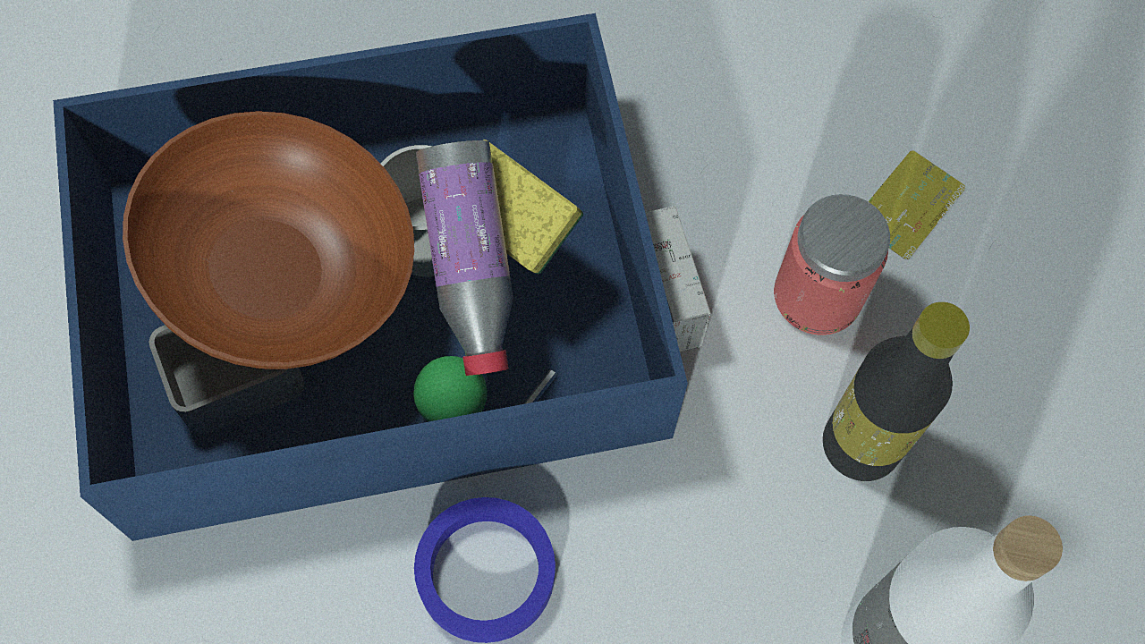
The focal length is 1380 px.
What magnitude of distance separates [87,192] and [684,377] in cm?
46.3

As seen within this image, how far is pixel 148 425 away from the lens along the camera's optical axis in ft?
3.356

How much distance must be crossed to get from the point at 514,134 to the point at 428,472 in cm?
30.0

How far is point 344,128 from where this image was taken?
1.094m

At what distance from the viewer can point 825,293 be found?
0.987 meters

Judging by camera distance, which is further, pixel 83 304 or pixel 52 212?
pixel 52 212

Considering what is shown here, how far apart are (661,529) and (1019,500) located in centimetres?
26.5

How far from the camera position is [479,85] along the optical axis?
1076 mm

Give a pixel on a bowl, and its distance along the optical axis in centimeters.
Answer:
[267,240], 99.7 centimeters

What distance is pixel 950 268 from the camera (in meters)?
1.086

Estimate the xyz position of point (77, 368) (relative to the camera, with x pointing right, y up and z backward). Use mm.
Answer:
(-329, -31, -915)

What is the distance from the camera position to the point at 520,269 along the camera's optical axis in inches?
42.37

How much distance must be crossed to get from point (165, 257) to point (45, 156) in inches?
9.01

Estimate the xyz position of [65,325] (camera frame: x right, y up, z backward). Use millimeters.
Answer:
(-388, -2, -1056)

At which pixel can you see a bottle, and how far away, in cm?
[468,249], 92.4 cm

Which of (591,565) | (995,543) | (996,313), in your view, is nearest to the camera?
(995,543)

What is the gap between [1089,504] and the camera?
1.014m

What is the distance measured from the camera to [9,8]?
1.165 metres

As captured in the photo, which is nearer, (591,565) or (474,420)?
(474,420)
